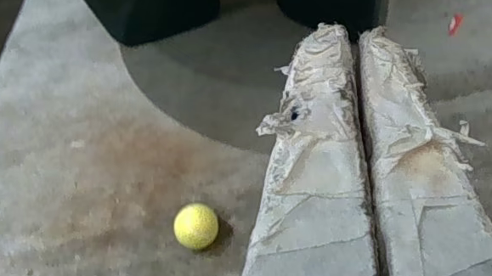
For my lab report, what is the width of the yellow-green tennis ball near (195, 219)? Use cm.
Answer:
around 6.5 cm
